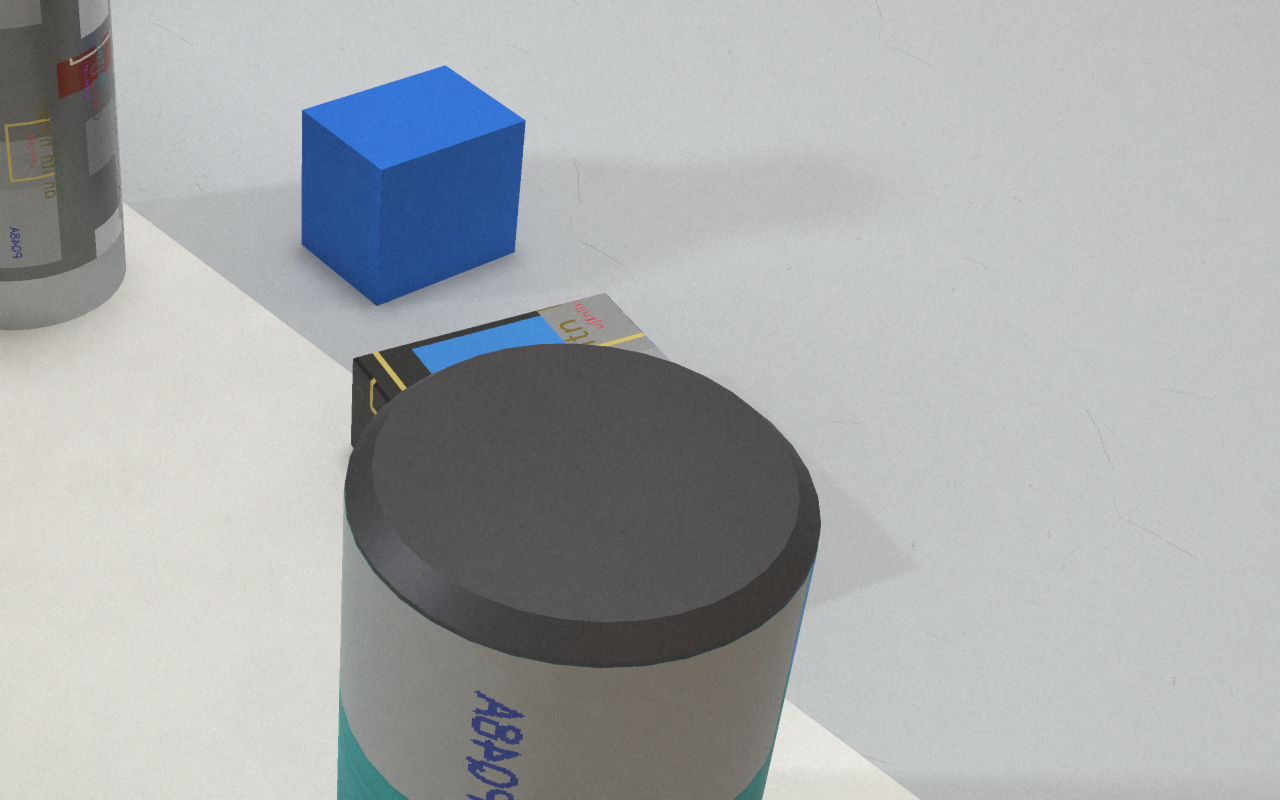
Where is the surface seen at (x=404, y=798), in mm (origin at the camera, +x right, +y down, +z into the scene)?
(-37, 62, 306)

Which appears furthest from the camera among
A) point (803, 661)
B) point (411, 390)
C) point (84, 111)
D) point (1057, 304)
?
point (1057, 304)

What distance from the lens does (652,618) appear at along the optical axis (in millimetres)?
278

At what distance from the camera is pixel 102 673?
405 mm

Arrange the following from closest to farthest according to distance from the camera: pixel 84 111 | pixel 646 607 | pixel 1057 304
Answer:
pixel 646 607 < pixel 84 111 < pixel 1057 304

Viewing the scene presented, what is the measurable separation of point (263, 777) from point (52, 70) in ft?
0.579

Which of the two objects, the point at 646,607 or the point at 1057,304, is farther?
the point at 1057,304

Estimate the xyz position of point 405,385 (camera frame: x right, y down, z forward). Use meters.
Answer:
(-0.054, -0.003, 0.447)

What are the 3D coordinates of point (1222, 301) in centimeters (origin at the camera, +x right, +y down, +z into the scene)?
(16.9, -2.9, 56.7)

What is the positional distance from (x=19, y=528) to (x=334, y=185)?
129 millimetres

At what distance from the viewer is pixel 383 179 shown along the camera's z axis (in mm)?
496

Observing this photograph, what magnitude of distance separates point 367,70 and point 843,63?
160 millimetres

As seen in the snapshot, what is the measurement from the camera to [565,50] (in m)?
0.644

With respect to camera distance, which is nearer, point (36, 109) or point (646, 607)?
point (646, 607)

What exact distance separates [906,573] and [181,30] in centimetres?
31.1

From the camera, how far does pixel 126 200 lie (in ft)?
1.792

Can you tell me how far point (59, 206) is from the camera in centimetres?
47.7

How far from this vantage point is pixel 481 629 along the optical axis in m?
0.276

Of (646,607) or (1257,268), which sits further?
(1257,268)

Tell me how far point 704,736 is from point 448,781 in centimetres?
3.9

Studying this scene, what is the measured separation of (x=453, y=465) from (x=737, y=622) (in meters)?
0.051

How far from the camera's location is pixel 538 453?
0.304m

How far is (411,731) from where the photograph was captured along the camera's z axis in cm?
29.6
